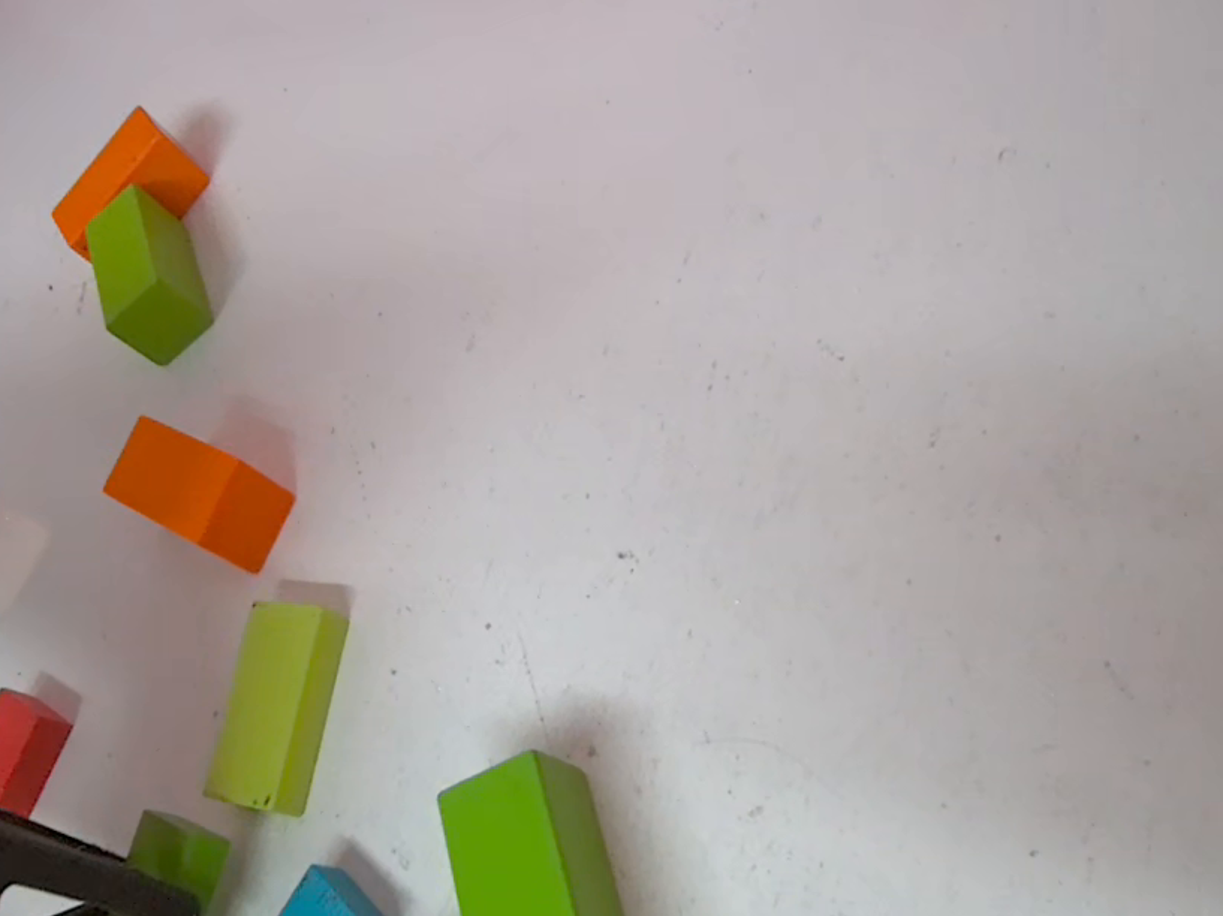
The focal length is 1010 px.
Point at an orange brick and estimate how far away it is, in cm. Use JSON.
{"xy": [195, 490], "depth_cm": 33.5}
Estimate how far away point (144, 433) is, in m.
0.356
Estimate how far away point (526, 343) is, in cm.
32.5
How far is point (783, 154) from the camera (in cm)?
29.9
